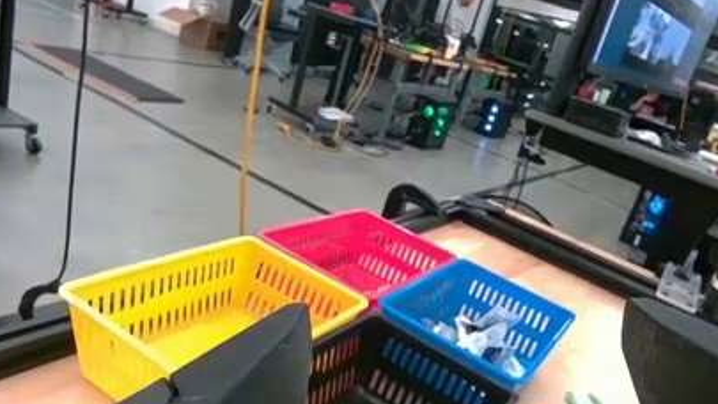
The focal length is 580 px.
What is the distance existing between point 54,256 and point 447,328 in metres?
1.73

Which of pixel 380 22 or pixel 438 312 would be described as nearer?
pixel 438 312

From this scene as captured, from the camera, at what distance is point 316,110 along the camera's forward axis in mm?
4164

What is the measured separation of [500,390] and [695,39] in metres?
1.36

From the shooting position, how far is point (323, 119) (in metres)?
4.00

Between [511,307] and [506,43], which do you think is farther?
[506,43]

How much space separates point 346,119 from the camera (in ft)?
13.17

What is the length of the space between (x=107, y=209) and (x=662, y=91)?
74.85 inches

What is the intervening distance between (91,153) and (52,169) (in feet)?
0.84

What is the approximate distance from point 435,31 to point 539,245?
3.60 meters

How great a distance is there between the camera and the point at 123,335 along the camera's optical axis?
288mm

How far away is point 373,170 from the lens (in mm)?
3617

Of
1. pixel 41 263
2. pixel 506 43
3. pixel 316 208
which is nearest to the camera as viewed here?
pixel 41 263

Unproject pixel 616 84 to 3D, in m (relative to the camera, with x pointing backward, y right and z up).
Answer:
(-1.286, 0.595, 0.273)

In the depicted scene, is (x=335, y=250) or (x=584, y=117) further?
(x=584, y=117)

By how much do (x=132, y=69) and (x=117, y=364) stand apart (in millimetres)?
4236

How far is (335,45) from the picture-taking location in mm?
4024

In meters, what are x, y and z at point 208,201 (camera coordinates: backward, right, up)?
(-2.523, -0.636, 0.001)

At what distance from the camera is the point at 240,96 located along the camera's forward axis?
4360mm

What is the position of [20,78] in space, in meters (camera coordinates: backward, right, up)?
(-3.468, -1.922, 0.700)

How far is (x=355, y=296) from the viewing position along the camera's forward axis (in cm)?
38.7

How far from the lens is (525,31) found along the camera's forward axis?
14.075 ft

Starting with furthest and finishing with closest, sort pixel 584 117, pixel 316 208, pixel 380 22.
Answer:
1. pixel 380 22
2. pixel 316 208
3. pixel 584 117
